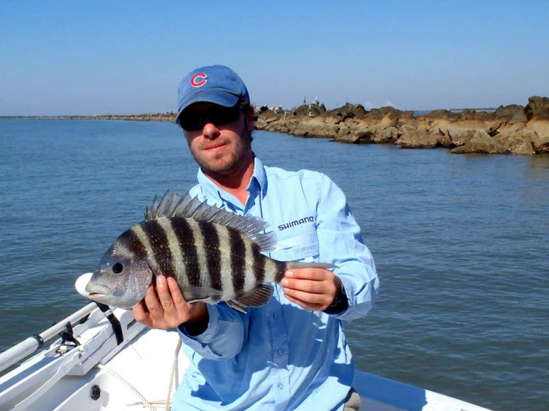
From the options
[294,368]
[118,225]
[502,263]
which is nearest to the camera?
[294,368]

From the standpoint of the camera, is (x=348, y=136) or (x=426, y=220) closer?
(x=426, y=220)

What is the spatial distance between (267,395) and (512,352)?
6159mm

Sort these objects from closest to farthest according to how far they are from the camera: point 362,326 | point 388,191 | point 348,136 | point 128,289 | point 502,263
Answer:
1. point 128,289
2. point 362,326
3. point 502,263
4. point 388,191
5. point 348,136

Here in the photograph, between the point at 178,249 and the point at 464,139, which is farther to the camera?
the point at 464,139

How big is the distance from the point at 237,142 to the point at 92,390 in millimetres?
2358

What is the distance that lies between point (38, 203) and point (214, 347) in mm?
17319

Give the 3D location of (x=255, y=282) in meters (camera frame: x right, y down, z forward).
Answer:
(-0.07, 0.28, 2.16)

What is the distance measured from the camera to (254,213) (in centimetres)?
260

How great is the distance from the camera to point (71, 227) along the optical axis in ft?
46.7

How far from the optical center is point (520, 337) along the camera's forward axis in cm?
814

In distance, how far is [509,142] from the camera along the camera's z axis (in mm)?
35442

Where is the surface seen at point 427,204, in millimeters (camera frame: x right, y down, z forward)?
(4499, -23, 18161)

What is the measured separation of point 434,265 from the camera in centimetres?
1121

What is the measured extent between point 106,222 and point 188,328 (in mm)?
13149

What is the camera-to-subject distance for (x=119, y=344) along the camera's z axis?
430 centimetres

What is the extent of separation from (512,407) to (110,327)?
455cm

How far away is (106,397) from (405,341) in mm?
4916

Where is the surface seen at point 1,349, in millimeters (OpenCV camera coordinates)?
(-3702, 1966, 7668)

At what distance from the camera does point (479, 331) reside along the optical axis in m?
8.30

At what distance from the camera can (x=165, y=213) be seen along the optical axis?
227 cm

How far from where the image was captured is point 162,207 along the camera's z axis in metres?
2.27

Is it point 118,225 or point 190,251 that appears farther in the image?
point 118,225
